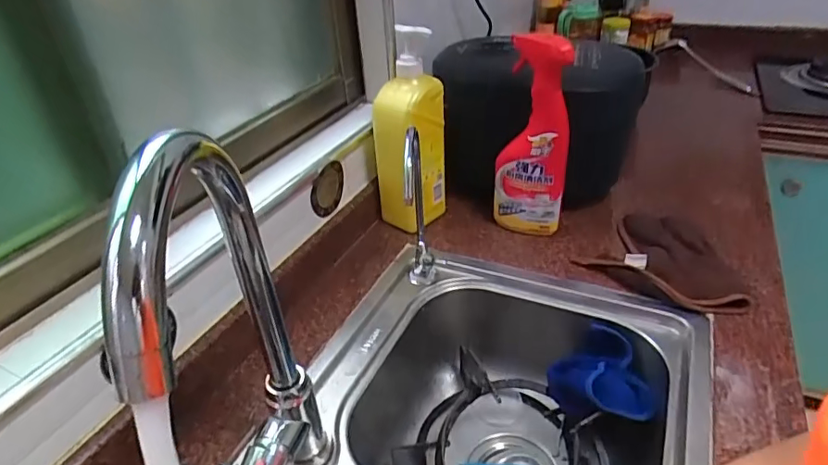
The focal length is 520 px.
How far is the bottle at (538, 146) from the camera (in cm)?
69.9
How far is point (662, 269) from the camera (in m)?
0.660
